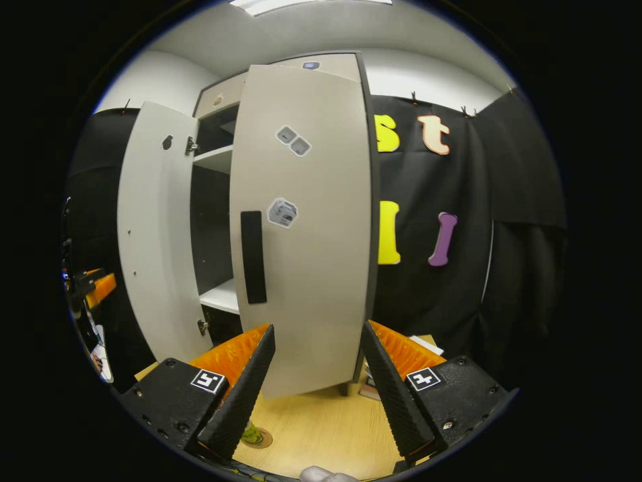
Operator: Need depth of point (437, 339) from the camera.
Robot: It's 92.4 cm away.
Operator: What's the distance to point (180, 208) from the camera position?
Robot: About 45.7 cm from the camera.
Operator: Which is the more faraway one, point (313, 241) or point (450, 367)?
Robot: point (313, 241)
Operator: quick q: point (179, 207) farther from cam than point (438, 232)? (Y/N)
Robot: N
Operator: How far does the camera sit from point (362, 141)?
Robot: Approximately 33.5 cm.
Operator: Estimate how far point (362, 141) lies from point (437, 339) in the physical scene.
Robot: 123.6 cm
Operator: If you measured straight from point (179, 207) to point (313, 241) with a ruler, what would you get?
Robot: Somewhere around 41.7 cm.
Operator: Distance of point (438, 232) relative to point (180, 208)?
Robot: It's about 106.0 cm.
